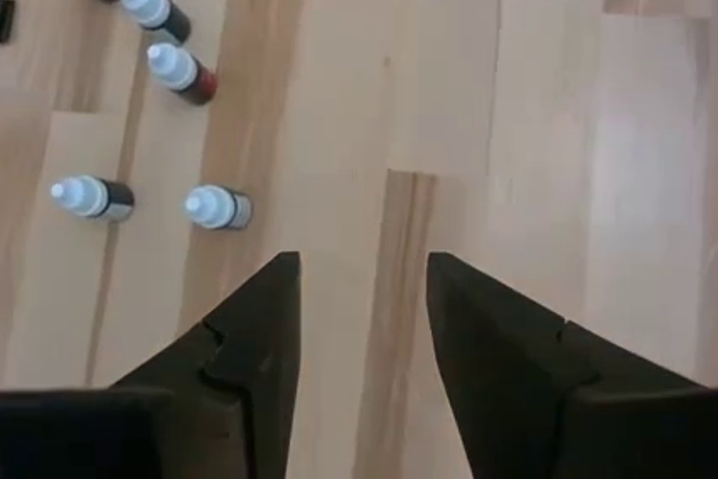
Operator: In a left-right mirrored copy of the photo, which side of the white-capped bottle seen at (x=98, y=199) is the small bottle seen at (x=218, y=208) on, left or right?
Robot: Left
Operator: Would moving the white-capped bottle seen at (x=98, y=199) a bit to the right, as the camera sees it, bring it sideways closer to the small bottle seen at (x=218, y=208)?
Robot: Yes
